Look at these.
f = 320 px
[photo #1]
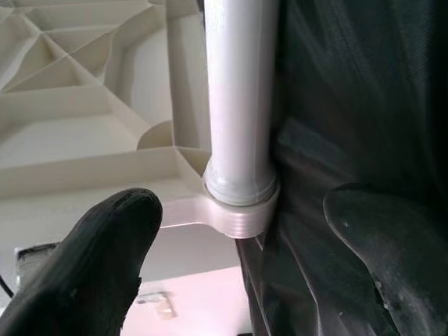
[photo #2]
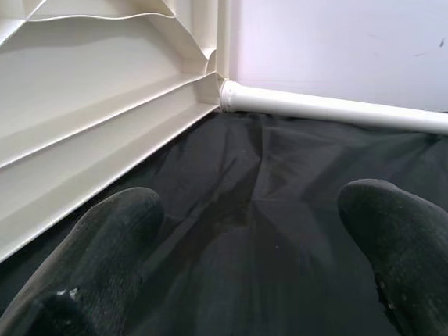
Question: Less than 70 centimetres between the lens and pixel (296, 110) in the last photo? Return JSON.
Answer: {"result": true}

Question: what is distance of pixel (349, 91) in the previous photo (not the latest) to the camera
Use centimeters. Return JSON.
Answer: {"result_cm": 8.7}

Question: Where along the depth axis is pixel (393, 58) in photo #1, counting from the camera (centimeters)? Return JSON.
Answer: {"result_cm": 7.5}

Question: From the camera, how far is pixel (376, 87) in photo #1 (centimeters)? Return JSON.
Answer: {"result_cm": 8.1}

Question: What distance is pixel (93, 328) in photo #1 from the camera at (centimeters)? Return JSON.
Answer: {"result_cm": 6.3}

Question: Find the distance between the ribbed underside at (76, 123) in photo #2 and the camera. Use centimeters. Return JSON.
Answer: {"result_cm": 24.5}

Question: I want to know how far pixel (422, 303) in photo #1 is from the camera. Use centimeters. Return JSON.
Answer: {"result_cm": 6.2}

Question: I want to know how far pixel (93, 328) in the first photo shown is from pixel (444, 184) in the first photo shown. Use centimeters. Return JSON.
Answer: {"result_cm": 9.0}

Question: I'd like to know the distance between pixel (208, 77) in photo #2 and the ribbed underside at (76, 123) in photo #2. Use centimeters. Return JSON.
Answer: {"result_cm": 26.8}

